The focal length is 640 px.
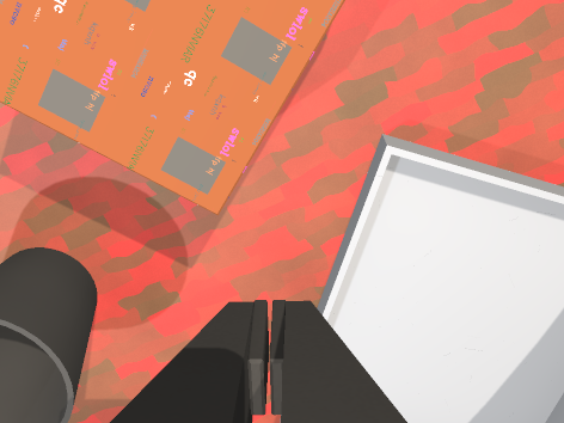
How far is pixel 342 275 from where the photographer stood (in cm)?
36.2

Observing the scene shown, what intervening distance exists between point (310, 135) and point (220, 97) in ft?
0.360

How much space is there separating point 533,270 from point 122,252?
0.245m

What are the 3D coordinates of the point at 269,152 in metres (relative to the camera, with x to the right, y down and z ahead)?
(-0.007, -0.032, 0.354)

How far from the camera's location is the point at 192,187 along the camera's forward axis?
0.262m

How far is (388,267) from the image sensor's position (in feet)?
1.242

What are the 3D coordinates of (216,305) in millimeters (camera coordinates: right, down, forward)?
(-40, 58, 395)

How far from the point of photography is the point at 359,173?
1.175ft

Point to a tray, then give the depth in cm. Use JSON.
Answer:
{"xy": [488, 300], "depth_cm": 38.7}

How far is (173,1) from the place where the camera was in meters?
0.233

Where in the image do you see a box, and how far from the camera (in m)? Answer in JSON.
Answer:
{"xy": [155, 49], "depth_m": 0.240}

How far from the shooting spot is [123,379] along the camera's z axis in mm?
420

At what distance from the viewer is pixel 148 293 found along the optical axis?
0.392 metres

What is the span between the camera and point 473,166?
342mm
